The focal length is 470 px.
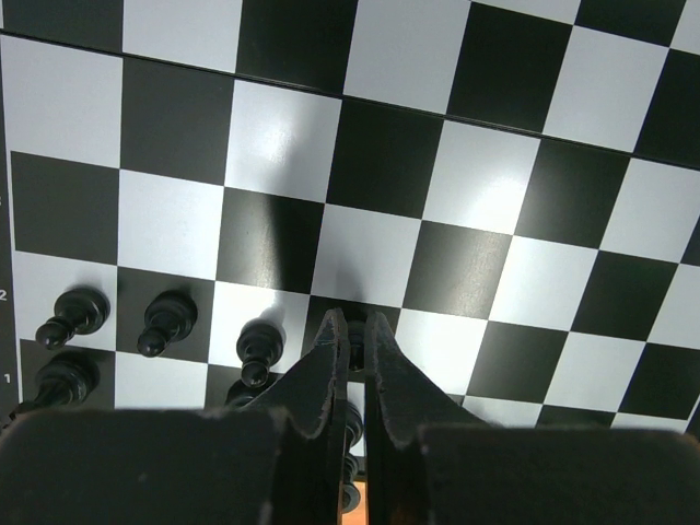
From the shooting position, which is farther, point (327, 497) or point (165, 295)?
point (165, 295)

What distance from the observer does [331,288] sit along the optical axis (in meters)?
0.160

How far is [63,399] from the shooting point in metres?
0.156

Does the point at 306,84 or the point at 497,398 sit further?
the point at 497,398

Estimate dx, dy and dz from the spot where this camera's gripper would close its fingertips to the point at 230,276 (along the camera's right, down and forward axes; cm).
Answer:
(-4.2, -1.4, 0.8)

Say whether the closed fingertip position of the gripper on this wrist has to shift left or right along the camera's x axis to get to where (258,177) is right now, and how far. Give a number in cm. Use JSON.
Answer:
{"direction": "left", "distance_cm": 3.1}

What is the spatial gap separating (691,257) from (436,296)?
3.61 inches

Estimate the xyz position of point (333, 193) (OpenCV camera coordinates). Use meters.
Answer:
(-0.005, -0.022, 0.149)

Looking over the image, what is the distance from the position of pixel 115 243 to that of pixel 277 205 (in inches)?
2.09

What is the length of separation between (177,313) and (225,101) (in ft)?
0.224

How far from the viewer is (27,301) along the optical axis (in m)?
0.157

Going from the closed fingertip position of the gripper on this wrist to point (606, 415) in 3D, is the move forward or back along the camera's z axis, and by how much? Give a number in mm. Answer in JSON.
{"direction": "forward", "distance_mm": 33}

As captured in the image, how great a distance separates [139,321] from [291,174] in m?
0.072

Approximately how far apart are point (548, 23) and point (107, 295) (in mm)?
161

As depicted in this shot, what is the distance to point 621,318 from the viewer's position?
0.554 ft

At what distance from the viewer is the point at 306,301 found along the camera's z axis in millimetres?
161

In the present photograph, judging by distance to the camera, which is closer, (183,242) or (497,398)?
(183,242)

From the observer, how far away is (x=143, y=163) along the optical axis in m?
0.144

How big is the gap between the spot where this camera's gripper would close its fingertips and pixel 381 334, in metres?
0.028

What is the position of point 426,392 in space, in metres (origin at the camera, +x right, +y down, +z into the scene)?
(0.014, 0.024, 0.086)

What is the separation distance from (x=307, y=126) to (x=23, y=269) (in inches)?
4.05

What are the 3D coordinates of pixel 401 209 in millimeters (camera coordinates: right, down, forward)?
(17, -17, 152)

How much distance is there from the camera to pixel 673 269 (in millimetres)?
164

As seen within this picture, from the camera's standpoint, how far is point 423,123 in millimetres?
144

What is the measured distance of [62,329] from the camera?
0.460 feet

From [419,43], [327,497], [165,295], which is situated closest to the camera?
[327,497]

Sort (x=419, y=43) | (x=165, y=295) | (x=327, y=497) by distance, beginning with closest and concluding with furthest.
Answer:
(x=327, y=497) < (x=419, y=43) < (x=165, y=295)
